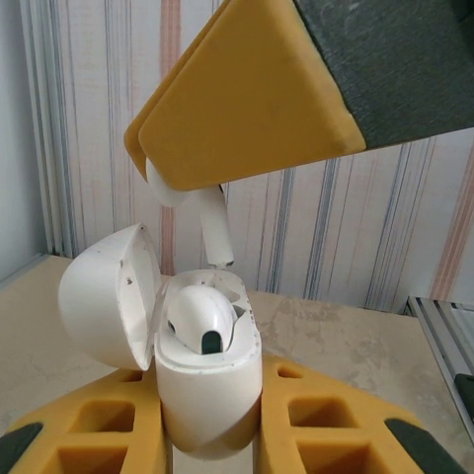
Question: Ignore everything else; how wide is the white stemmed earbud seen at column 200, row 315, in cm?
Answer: 1.3 cm.

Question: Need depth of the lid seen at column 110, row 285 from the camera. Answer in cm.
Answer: 7.3 cm.

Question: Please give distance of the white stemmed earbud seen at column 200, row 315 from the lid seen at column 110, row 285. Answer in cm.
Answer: 1.8 cm.

